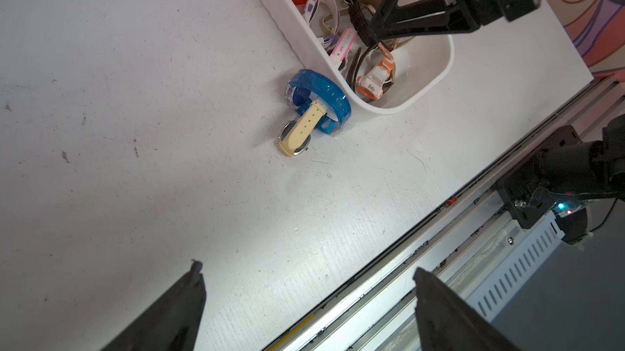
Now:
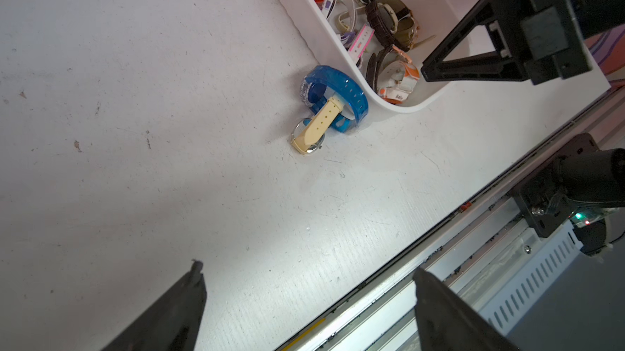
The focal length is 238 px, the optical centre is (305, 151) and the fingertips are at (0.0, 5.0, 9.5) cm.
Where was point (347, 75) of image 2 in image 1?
[329, 79]
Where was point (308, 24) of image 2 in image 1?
[291, 28]
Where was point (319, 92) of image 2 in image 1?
[304, 95]
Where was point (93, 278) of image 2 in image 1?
[86, 285]
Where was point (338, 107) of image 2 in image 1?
[321, 110]
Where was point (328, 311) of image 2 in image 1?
[318, 307]
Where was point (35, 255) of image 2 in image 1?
[27, 265]
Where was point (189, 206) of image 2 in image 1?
[178, 212]
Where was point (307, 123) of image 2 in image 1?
[292, 127]
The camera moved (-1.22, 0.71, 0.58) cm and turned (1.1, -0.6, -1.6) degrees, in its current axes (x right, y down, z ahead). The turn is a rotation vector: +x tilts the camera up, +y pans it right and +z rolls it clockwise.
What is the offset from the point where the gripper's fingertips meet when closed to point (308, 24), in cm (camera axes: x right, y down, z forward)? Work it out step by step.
Same point in image 1: (291, 28)
Lens distortion: small
With the camera's turn undone = (291, 28) rotated by (-1.1, 0.6, 1.6) degrees = (297, 33)
Disparity in x = 297 - 308 = -11 px
Pixels from centre = 297 - 305 = -8 px
Depth = (focal length × move right - pixels from centre × move ahead) / disparity = (238 × (-1.22) - (-8) × 0.58) / (-11) = (-290.36 - (-4.64)) / (-11) = -285.72 / (-11) = 26.0 cm
Right of the camera ≈ 0.3 cm
Down from the camera ≈ -13.1 cm
Offset = (right, down, depth) - fingertips = (0.3, -13.1, 26.0) - (0.0, 5.0, 9.5) = (0.3, -18.1, 16.5) cm
Between the fingers? no
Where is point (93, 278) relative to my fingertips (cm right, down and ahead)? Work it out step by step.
Same point in image 1: (86, 285)
Lens distortion: small
With the camera's turn undone = (86, 285) rotated by (-1.1, 0.6, 1.6) degrees = (85, 284)
Disparity in x = 85 - 93 = -8 px, too small to triangulate
Estimated depth ≈ 19.6 cm
Right of the camera ≈ -17.6 cm
Down from the camera ≈ 9.9 cm
Offset = (right, down, depth) - fingertips = (-17.6, 9.9, 19.6) - (0.0, 5.0, 9.5) = (-17.6, 4.9, 10.1) cm
Between the fingers? no
